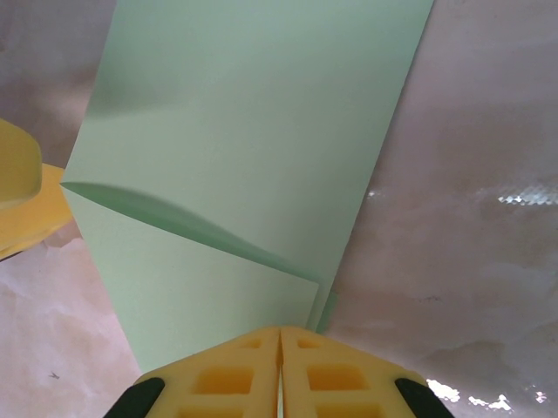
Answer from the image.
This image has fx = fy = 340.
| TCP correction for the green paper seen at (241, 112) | 1.2 centimeters to the left; 5.4 centimeters up |
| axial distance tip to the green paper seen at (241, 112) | 3.9 centimeters |
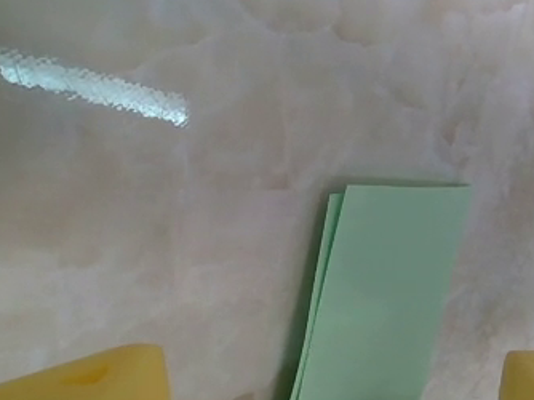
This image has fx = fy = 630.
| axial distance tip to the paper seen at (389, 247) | 11.6 centimeters |
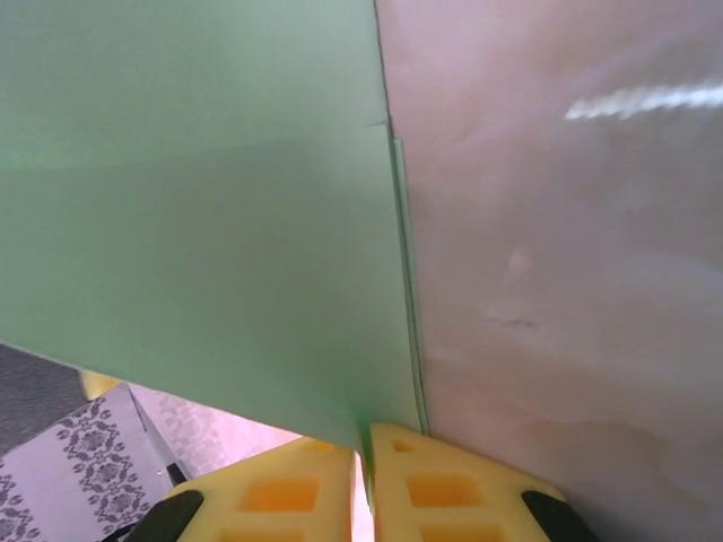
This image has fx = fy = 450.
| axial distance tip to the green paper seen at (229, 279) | 1.1 centimeters |
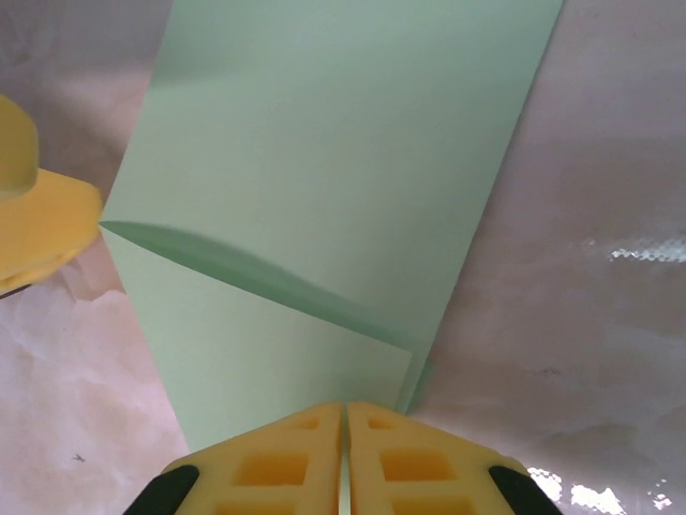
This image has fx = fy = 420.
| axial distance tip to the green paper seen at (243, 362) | 1.5 centimeters |
